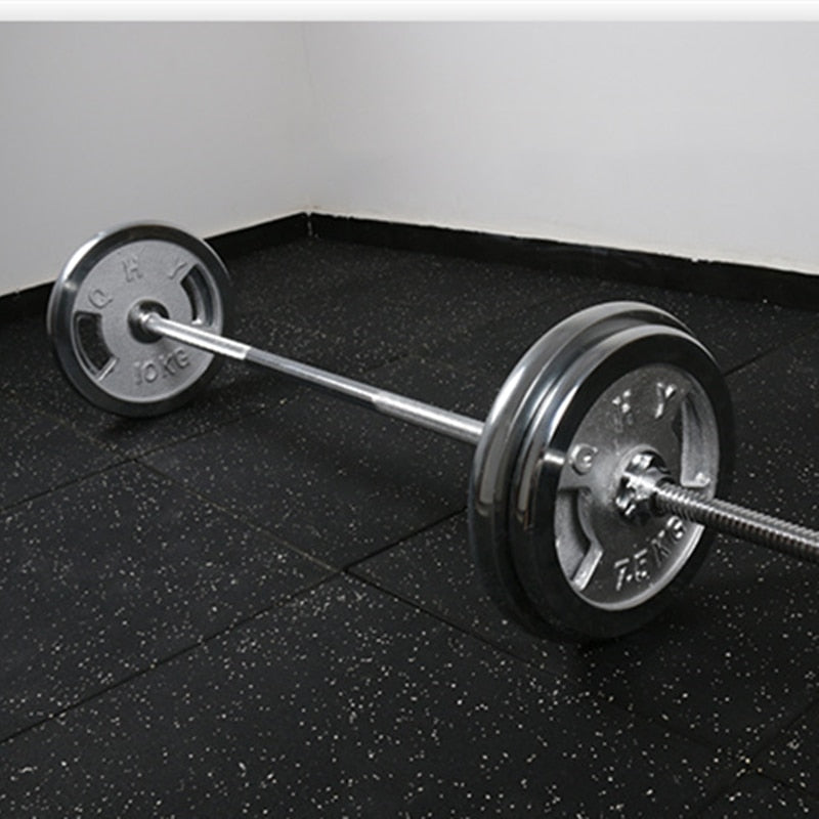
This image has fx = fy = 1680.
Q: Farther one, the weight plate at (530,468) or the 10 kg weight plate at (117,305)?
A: 10 kg weight plate
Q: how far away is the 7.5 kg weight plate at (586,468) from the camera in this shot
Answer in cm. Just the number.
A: 145.8
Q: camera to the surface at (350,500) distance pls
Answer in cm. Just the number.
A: 186.0
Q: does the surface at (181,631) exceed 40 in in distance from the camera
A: yes
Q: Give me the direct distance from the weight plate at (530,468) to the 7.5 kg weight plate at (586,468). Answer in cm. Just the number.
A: 6.8
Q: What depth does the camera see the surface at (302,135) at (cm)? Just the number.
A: 300.1
